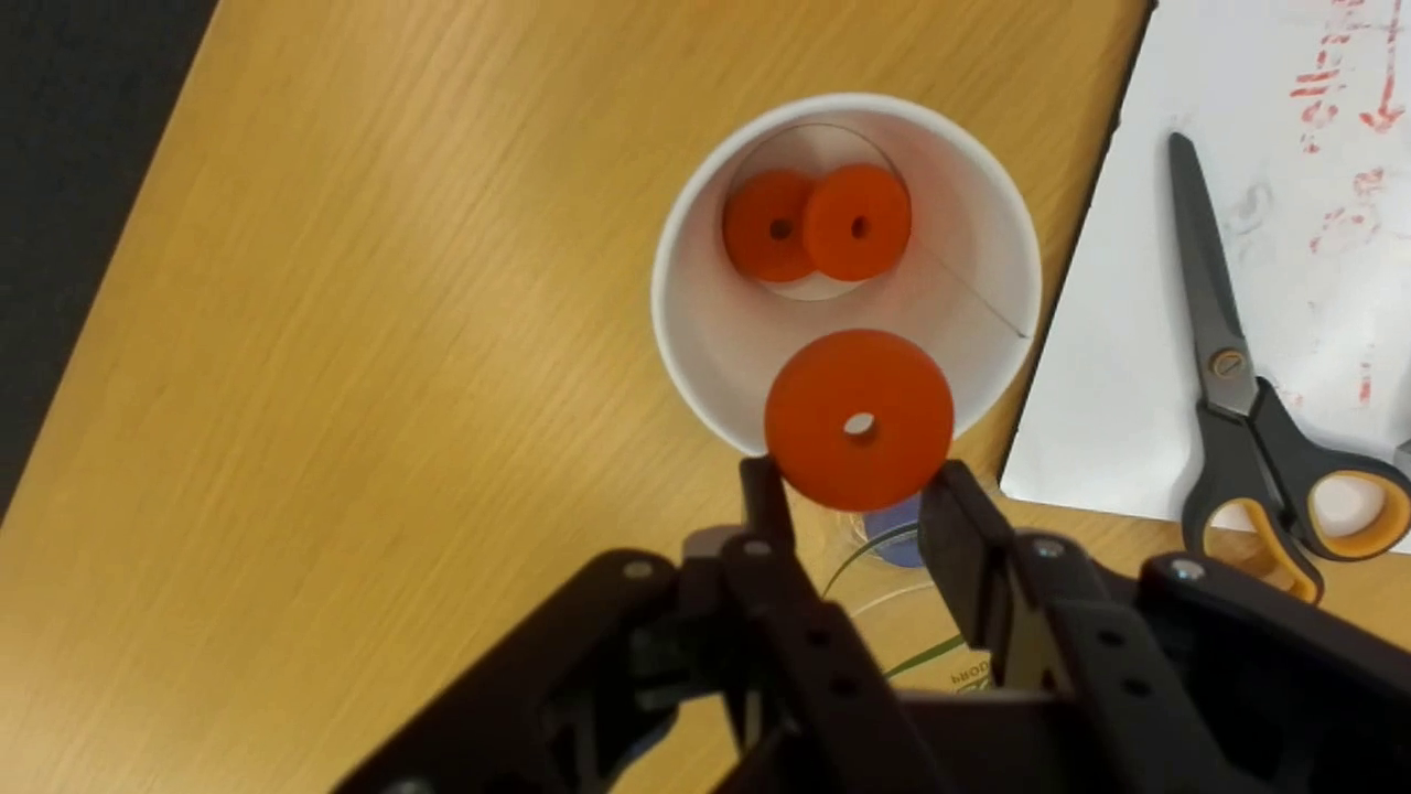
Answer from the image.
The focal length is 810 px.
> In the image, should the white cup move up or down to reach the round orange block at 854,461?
Down
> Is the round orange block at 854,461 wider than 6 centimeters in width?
No
